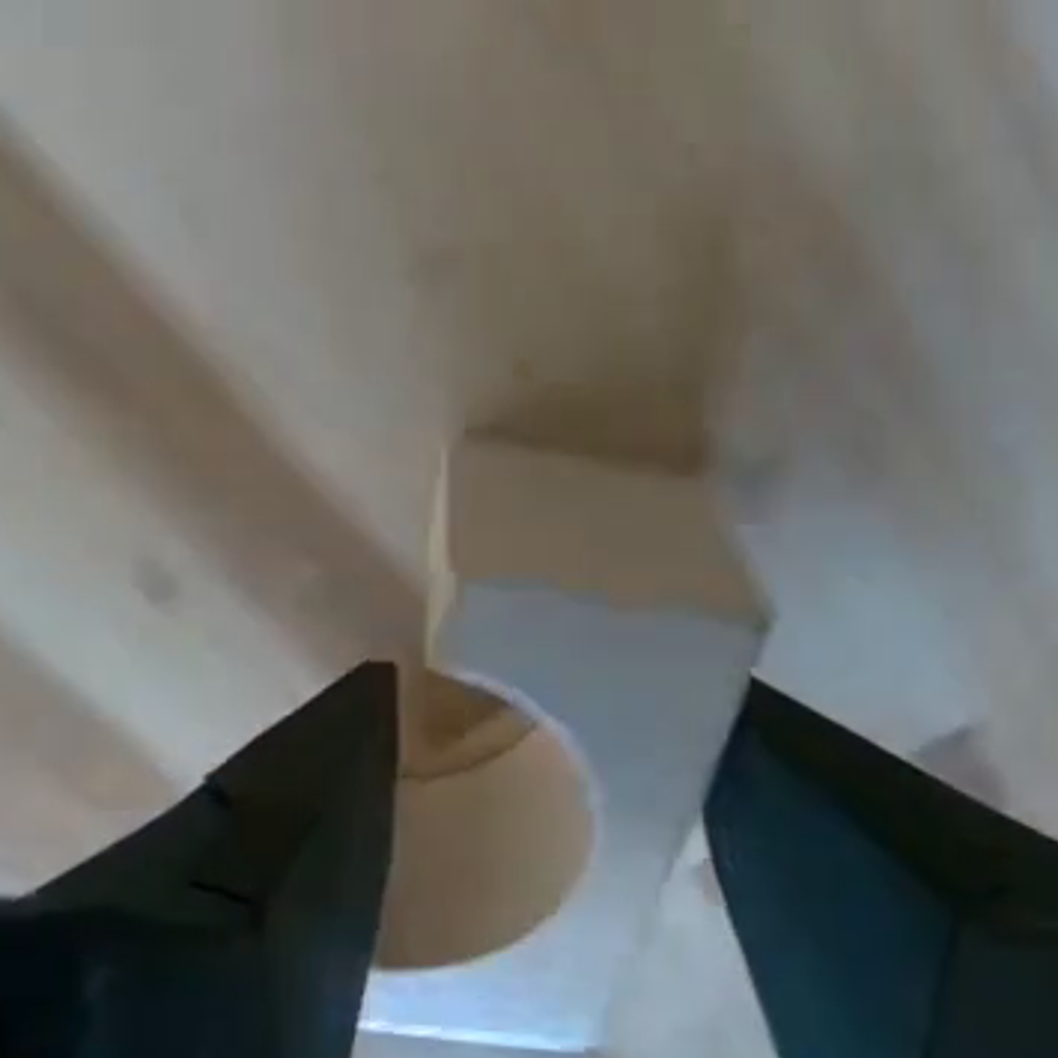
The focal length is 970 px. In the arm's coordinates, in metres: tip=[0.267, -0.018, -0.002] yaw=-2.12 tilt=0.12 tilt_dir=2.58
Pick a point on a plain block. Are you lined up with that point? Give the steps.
Plain block: at (576, 609)
Going straight down, the gripper lands at: (560, 714)
Offset right in the image ≈ -0.002 m
Offset up in the image ≈ 0.026 m
Image right, in the arm's axes = (cos(yaw), sin(yaw)) = (cos(-2.12), sin(-2.12)) = (-0.522, -0.853)
Image up, in the arm's axes = (-sin(yaw), cos(yaw)) = (0.853, -0.522)
Move = offset right × image right + offset up × image up = -0.002 × (-0.522, -0.853) + 0.026 × (0.853, -0.522) = (0.023, -0.012) m
Goal = tip + move = (0.267, -0.018) + (0.023, -0.012) = (0.290, -0.030) m
Distance to move = √(0.023² + (-0.012)²) = 0.026 m
Lined up (within 0.02 m)? 0.026 ≥ 0.02, so no
